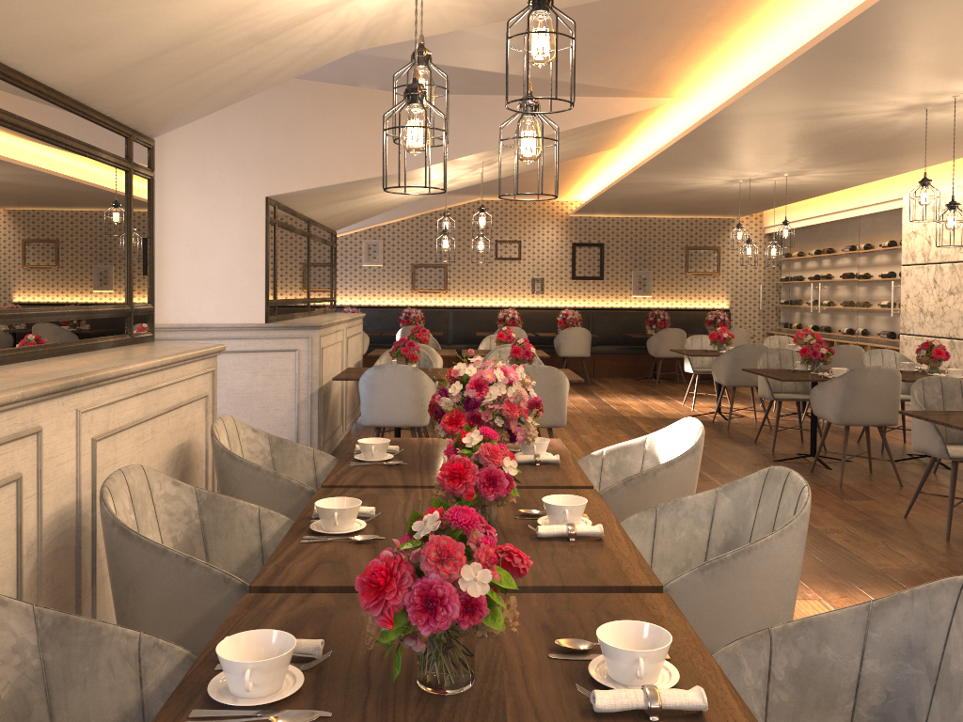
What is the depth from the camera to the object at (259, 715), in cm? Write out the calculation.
Edge pixels: (188, 715), (330, 716)
Actual size across the line of sight ≈ 21.2 cm
Size in the image = √((330 - 188)² + (716 - 715)²) = 142 px
Focal length ≈ 830 px
Depth = focal length · actual size / size in the image = 830 · 21.2 / 142 = 123.9 cm
